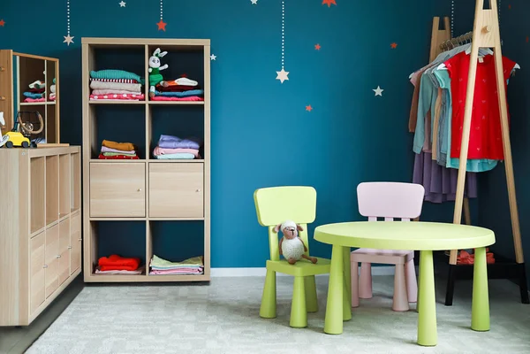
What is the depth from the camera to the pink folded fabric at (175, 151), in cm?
426.2
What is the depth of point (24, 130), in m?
3.848
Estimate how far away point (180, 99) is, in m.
4.238
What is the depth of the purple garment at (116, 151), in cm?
428.9
